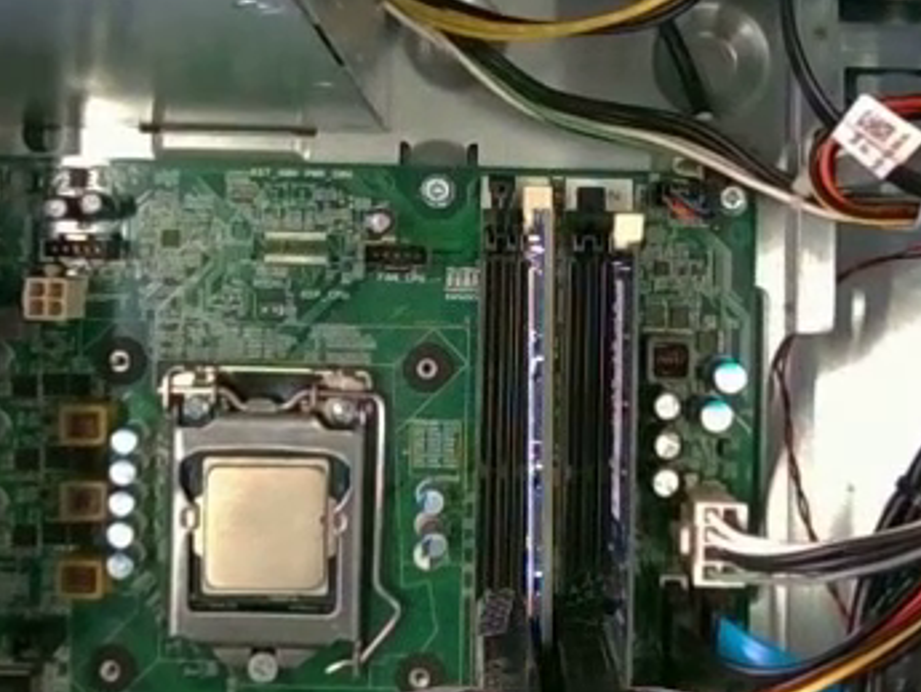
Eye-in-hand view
* **the CPU socket seen at x=270, y=442 grip opening (centimetres):** 5
* **the CPU socket seen at x=270, y=442 depth (centimetres):** 25
* **depth to the motherboard seen at x=180, y=450 (centimetres):** 25
* **real length of the CPU socket seen at x=270, y=442 (centimetres):** 7
